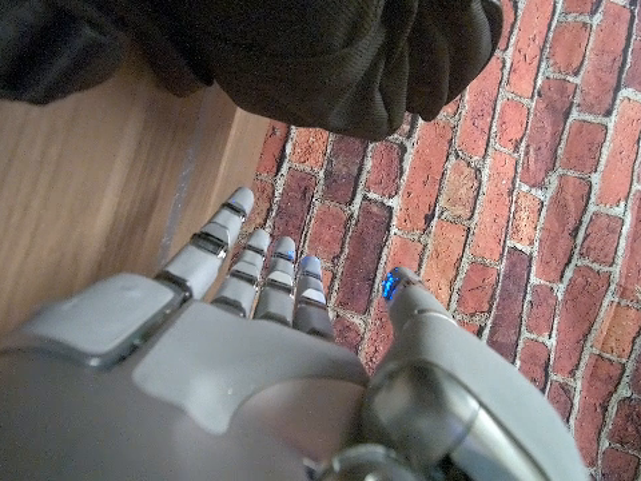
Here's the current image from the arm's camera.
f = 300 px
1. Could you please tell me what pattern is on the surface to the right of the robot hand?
A brick pattern.
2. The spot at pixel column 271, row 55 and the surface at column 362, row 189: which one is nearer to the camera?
the spot at pixel column 271, row 55
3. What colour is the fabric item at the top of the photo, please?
The fabric item at the top is a very dark colour, close to black.
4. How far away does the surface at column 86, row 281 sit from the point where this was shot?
146 millimetres
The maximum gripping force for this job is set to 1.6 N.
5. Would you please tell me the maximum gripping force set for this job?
The maximum gripping force for this job is 1.6 N.
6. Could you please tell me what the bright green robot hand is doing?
The robot hand isn't bright green; it is grey, and its fingers are extended.
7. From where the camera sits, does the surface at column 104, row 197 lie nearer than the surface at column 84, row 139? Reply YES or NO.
NO
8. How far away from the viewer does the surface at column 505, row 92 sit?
570 millimetres
